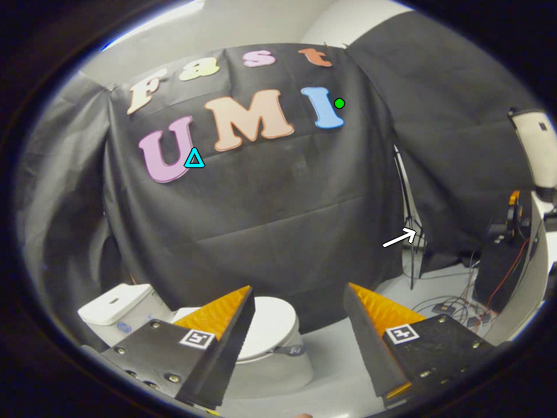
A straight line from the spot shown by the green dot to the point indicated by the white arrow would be 96.8 cm long.
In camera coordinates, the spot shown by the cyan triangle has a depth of 76.4 cm.
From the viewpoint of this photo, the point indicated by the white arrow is 93.1 cm away.
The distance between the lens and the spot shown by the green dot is 83.7 cm.
